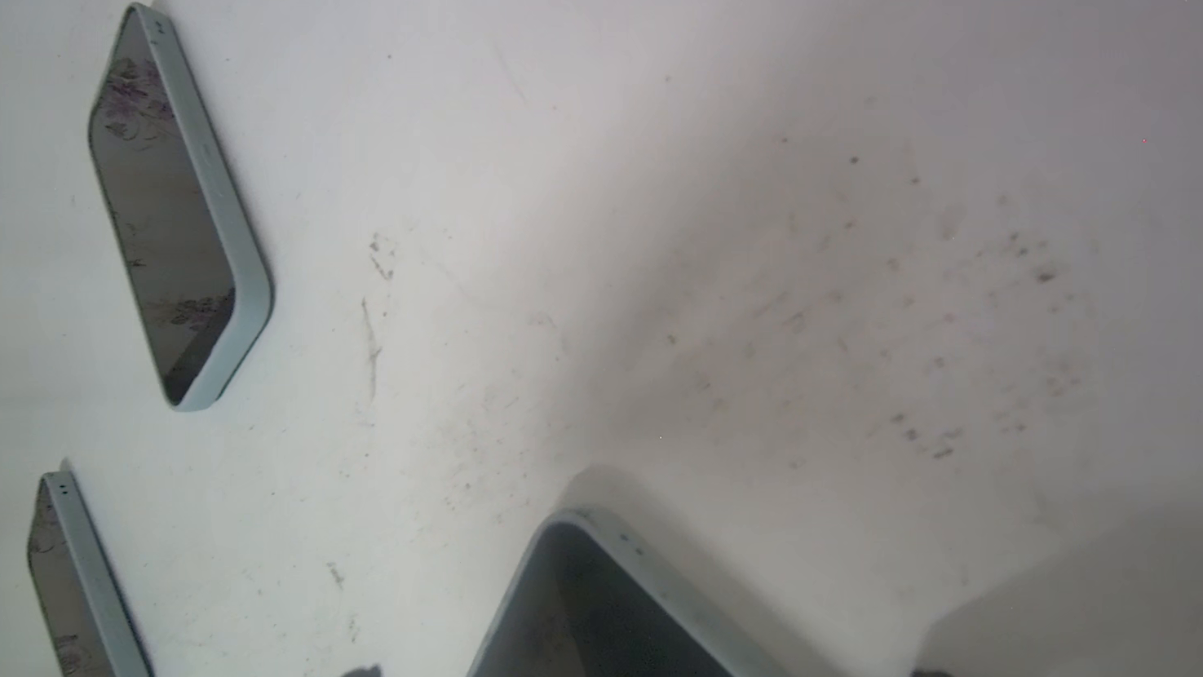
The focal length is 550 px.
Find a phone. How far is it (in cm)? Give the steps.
Position in the image: (174, 212)
Edge pixels: (121, 25), (229, 380)
Apparent span = √((229 − 121)² + (380 − 25)²) = 371 px
Real span ≈ 14.9 cm
Distance = focal length × real span / apparent span = 550 × 14.9 / 371 = 22.1 cm
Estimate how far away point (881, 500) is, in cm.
10.0
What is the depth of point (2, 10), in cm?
33.4
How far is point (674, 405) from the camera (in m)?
0.119
